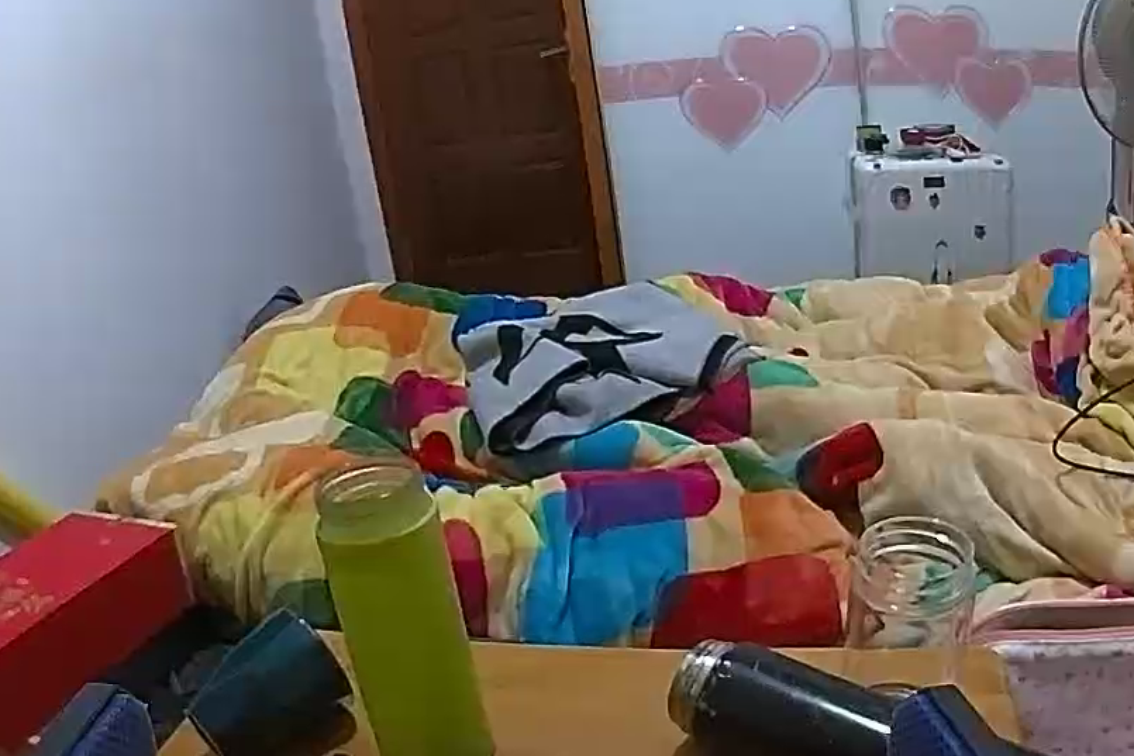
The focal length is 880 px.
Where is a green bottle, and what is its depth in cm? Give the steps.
Position in the image: (390, 582)
Endpoints: (345, 638), (460, 611)
Apparent size = √((460 - 345)² + (638 - 611)²) = 118 px
Physical size ≈ 6.0 cm
Distance = focal length × physical size / apparent size = 880 × 6.0 / 118 = 44.7 cm
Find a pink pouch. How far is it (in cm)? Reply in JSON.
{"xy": [1095, 670], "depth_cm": 52.4}
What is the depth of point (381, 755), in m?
0.47
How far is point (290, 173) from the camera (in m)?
2.66
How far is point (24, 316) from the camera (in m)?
1.59
